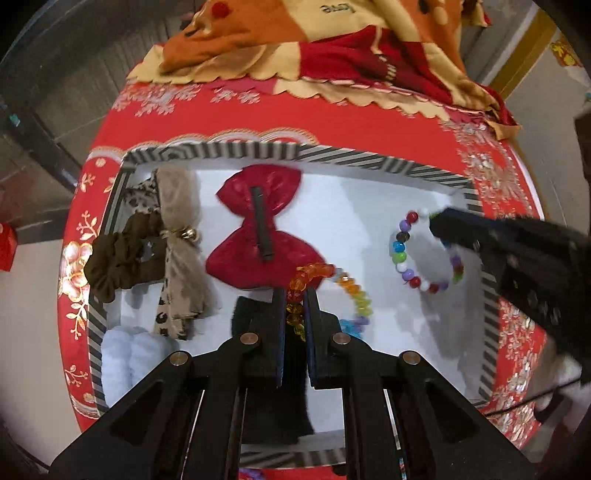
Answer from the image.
(1) From this vantage point, how far off is the spot at <410, 171> in m?
Solution: 0.177
(2) Checking: how far is the spot at <396, 69> from my camera right now in m?
Solution: 0.247
(3) is the spot at <303, 119> further away than 0.5 m from cam
Yes or no?
Solution: No.
(4) Answer this for the image: the spot at <355, 102> closer to the camera than the spot at <430, 319>? Yes or no?
Solution: No.
(5) Can you tell if the spot at <441, 163> is closer to the camera than the spot at <151, 226>? Yes or no?
Solution: No.
(6) Using depth, how far is the spot at <441, 163> from the spot at <430, 319> in m?
Solution: 0.190
